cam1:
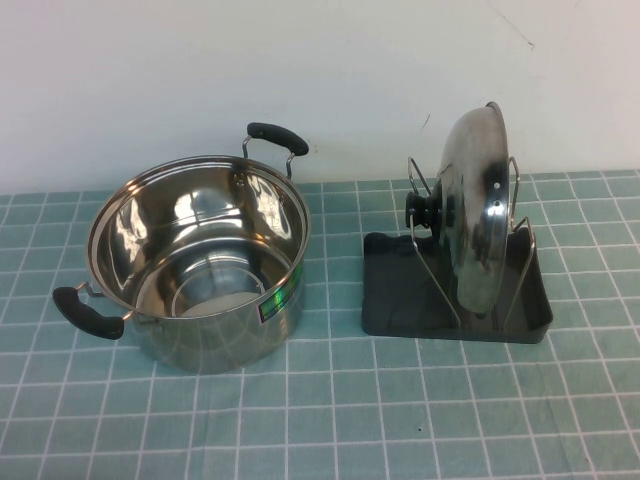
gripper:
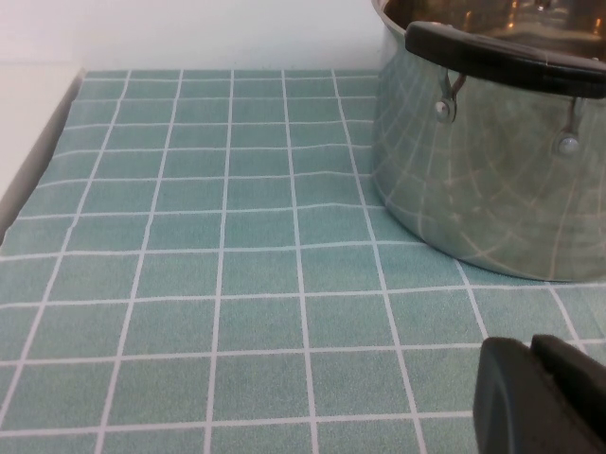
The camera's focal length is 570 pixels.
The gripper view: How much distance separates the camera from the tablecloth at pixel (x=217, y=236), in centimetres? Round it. It's about 37 centimeters away.
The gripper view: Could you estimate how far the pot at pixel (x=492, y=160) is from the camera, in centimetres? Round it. The camera is 30 centimeters from the pot at pixel (x=492, y=160).
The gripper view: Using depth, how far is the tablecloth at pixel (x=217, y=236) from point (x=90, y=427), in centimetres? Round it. I'd say 14 centimeters.
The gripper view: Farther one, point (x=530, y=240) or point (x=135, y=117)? Point (x=135, y=117) is further.
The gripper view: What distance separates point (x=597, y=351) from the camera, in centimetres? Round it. The depth is 30 centimeters.
